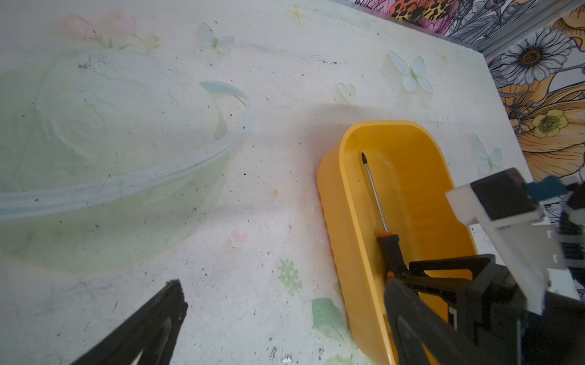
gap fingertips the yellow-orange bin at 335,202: 13.6 cm
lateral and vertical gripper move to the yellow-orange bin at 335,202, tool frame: right: 5.4 cm and down: 3.1 cm
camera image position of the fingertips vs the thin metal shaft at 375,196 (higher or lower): lower
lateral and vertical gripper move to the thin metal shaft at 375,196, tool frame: right: 12.7 cm and down: 6.2 cm
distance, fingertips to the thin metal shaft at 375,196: 22.9 cm
